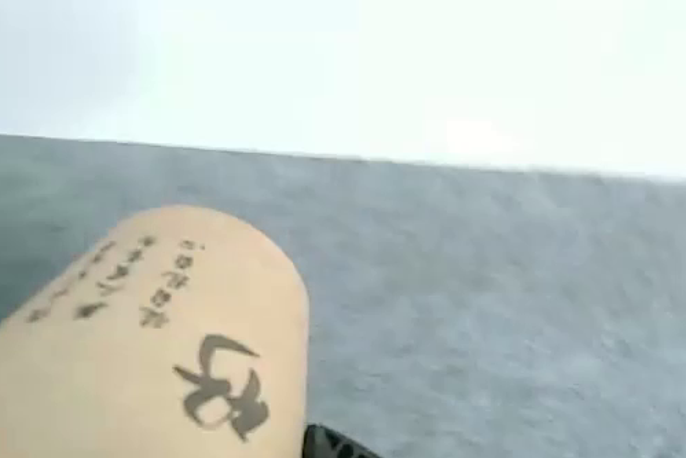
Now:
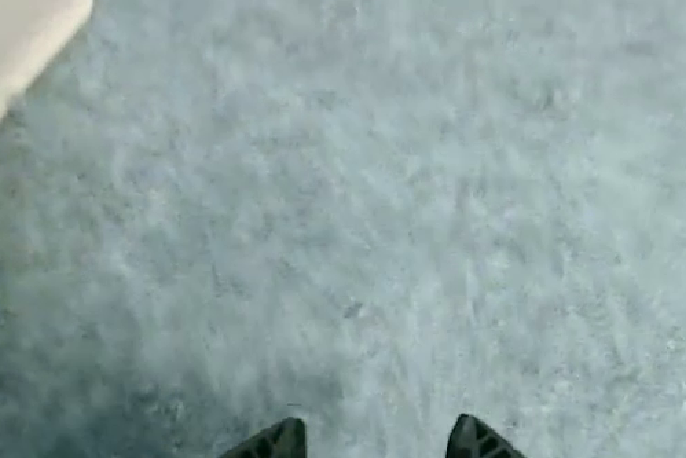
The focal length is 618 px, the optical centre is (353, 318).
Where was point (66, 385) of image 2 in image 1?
out of view
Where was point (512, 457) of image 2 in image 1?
on the gripper
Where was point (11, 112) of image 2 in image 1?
out of view
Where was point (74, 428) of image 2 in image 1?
out of view
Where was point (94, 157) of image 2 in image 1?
out of view
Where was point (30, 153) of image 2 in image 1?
out of view
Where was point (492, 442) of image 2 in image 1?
on the gripper
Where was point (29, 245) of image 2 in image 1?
out of view
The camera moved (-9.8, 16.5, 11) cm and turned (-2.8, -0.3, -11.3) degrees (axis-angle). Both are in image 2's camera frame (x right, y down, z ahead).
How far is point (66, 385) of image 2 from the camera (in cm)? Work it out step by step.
Same point in image 1: out of view, so can't triangulate
Estimated depth ≈ 15.1 cm
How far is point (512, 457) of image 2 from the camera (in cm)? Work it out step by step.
Same point in image 1: it moves with the camera, so can't triangulate
Estimated depth ≈ 11.1 cm
